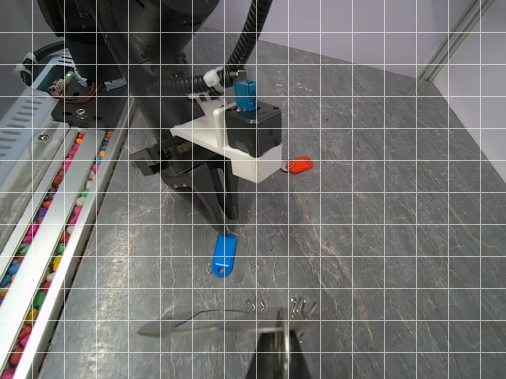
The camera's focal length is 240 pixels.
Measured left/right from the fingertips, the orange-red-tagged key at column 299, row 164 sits 4.1 centimeters to the right.
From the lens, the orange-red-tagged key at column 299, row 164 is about 36.7 centimeters away.
